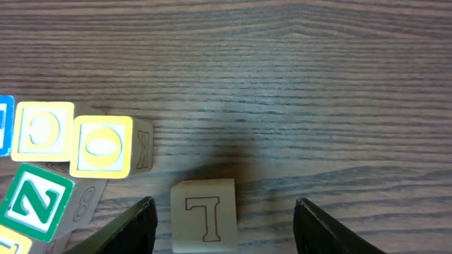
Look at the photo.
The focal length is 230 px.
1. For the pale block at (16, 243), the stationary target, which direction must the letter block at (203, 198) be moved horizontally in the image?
Left.
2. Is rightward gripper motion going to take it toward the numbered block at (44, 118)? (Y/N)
N.
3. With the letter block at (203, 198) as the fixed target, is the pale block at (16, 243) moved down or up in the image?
Up.
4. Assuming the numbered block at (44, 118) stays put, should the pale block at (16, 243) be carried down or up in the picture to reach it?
Up.
